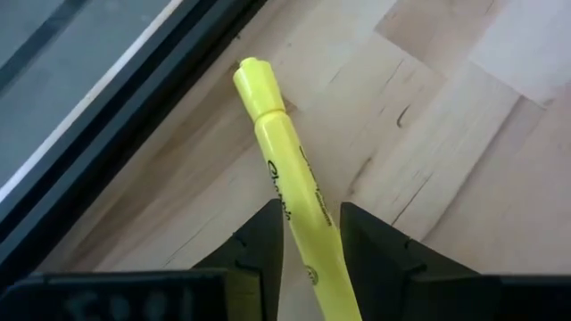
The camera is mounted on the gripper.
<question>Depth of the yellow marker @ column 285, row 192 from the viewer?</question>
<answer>About 4.6 in.</answer>
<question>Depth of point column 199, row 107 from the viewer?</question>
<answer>About 5.7 in.</answer>
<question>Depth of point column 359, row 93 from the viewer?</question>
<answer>About 5.5 in.</answer>
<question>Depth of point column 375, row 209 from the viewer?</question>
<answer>About 5.2 in.</answer>
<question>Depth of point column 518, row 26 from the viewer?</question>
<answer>About 5.6 in.</answer>
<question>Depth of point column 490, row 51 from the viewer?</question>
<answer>About 5.5 in.</answer>
